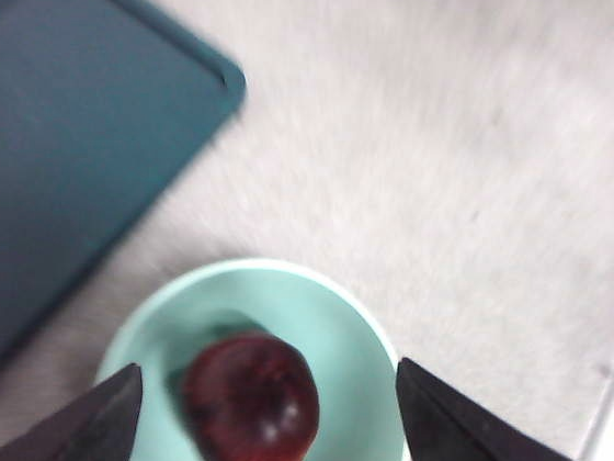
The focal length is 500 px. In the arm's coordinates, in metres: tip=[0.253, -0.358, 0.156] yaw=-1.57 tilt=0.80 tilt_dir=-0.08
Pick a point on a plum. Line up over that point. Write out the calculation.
Plum: at (250, 406)
Going straight down, the gripper lands at: (259, 414)
Offset right in the picture ≈ -0.004 m
Offset up in the picture ≈ 0.002 m
Picture right, in the arm's axes = (cos(yaw), sin(yaw)) = (cos(-1.57), sin(-1.57)) = (0.001, -1.000)
Picture up, in the arm's axes = (-sin(yaw), cos(yaw)) = (1.000, 0.001)
Move = offset right · picture right + offset up · picture up = -0.004 · (0.001, -1.000) + 0.002 · (1.000, 0.001) = (0.002, 0.004) m
Goal = tip + move = (0.253, -0.358) + (0.002, 0.004) = (0.255, -0.354) m
Length of the move = √(0.002² + 0.004²) = 0.004 m
Already lined up (within 0.02 m)? 0.004 < 0.02, so yes
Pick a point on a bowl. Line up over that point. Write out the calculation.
Bowl: at (356, 355)
Going straight down, the gripper lands at: (259, 414)
Offset right in the picture ≈ 0.045 m
Offset up in the picture ≈ 0.029 m
Picture right, in the arm's axes = (cos(yaw), sin(yaw)) = (cos(-1.57), sin(-1.57)) = (0.001, -1.000)
Picture up, in the arm's axes = (-sin(yaw), cos(yaw)) = (1.000, 0.001)
Move = offset right · picture right + offset up · picture up = 0.045 · (0.001, -1.000) + 0.029 · (1.000, 0.001) = (0.029, -0.045) m
Goal = tip + move = (0.253, -0.358) + (0.029, -0.045) = (0.282, -0.403) m
Length of the move = √(0.029² + (-0.045)²) = 0.054 m
Already lined up (within 0.02 m)? 0.054 ≥ 0.02, so no
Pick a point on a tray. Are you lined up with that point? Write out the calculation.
Tray: at (32, 168)
Going straight down, the gripper lands at: (259, 414)
Offset right in the picture ≈ -0.120 m
Offset up in the picture ≈ 0.130 m
Picture right, in the arm's axes = (cos(yaw), sin(yaw)) = (cos(-1.57), sin(-1.57)) = (0.001, -1.000)
Picture up, in the arm's axes = (-sin(yaw), cos(yaw)) = (1.000, 0.001)
Move = offset right · picture right + offset up · picture up = -0.120 · (0.001, -1.000) + 0.130 · (1.000, 0.001) = (0.130, 0.120) m
Goal = tip + move = (0.253, -0.358) + (0.130, 0.120) = (0.383, -0.238) m
Length of the move = √(0.130² + 0.120²) = 0.177 m
Lined up (within 0.02 m)? 0.177 ≥ 0.02, so no
